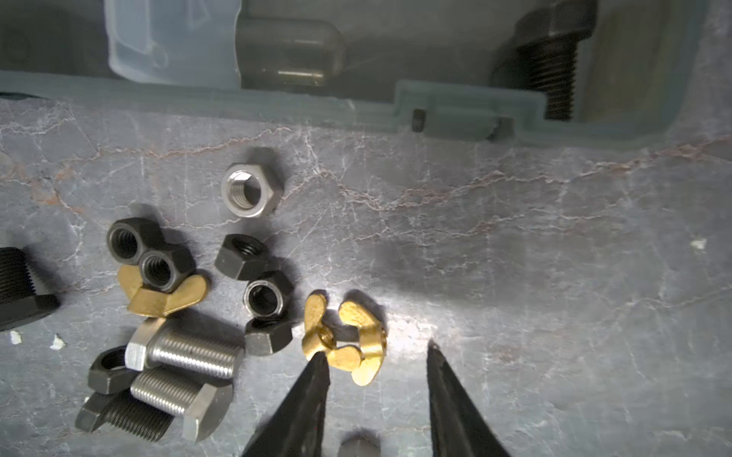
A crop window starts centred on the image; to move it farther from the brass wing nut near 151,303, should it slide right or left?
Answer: Right.
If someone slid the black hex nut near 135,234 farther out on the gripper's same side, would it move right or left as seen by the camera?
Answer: Left.
